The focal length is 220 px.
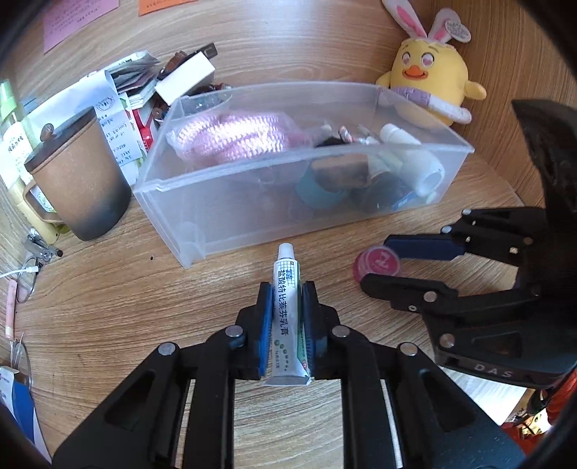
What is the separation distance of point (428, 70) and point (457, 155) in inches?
8.33

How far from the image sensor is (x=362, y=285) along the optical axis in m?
0.132

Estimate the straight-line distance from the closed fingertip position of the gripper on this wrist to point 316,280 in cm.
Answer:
2.6

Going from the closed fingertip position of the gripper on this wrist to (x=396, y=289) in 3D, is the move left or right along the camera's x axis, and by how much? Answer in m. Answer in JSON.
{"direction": "right", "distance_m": 0.061}

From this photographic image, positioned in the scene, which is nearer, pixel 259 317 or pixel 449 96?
pixel 259 317

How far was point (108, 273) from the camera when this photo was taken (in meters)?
0.143

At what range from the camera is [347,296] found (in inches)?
5.47

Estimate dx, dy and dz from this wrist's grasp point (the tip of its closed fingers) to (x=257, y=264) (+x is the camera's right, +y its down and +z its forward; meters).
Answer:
(-0.021, -0.013, 0.024)

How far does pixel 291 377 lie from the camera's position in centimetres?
8.6

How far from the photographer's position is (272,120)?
100 millimetres

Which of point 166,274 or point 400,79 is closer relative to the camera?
point 166,274

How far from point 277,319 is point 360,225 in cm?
10.9

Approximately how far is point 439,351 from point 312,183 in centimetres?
11.0

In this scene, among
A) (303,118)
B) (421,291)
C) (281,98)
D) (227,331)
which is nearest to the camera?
(227,331)

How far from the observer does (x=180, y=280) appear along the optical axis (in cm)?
14.5

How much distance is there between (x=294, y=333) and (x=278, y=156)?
86 mm

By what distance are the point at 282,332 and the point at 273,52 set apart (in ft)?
1.194

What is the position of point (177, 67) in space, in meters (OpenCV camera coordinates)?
(-0.132, -0.196, 0.183)

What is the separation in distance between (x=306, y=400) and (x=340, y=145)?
5.68 inches

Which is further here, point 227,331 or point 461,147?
point 461,147

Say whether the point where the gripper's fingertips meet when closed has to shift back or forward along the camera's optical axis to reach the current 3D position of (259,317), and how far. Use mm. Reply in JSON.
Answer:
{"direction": "back", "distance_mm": 43}

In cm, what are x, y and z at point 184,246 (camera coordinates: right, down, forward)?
(-6.9, 0.9, 13.5)

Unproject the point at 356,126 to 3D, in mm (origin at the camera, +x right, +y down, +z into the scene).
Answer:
(94, -148, 272)

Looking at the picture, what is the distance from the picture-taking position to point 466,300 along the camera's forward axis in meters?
0.075

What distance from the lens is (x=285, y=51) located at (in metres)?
0.261

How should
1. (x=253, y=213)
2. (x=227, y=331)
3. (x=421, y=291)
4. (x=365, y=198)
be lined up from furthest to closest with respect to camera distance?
(x=365, y=198), (x=253, y=213), (x=421, y=291), (x=227, y=331)

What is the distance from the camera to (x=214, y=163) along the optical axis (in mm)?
102
